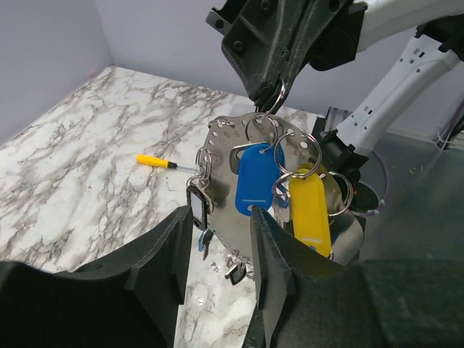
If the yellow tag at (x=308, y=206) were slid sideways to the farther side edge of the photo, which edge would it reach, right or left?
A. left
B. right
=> A
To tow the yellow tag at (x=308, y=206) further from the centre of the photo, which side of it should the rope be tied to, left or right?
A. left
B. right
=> B
